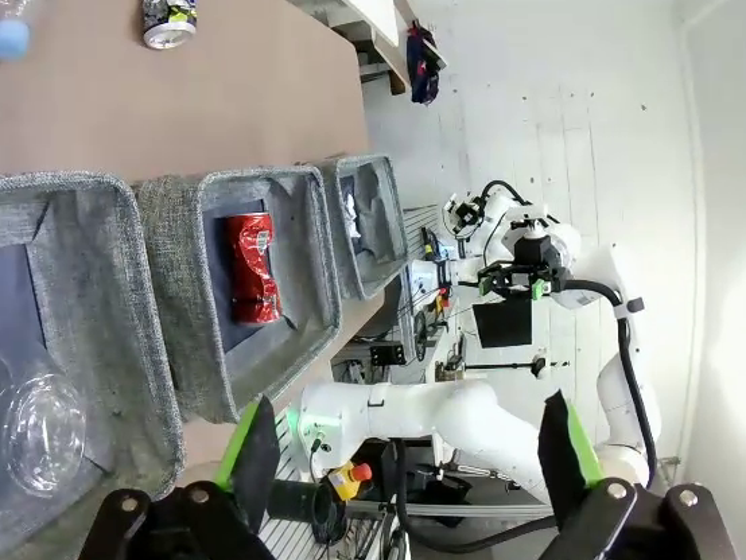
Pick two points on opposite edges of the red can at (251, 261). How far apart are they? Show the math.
Real size ≈ 11.9 cm
Endpoints: (246, 213), (258, 324)
Apparent size = √((258 - 246)² + (324 - 213)²) = 112 px
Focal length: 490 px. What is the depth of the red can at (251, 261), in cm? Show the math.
Distance = focal length · real size / apparent size = 490 · 11.9 / 112 = 52.1 cm
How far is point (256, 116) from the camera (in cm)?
60.2
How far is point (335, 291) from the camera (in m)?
0.643
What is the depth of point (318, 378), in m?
1.035
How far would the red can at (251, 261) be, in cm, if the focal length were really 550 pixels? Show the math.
Distance = focal length · real size / apparent size = 550 · 11.9 / 112 = 58.4 cm
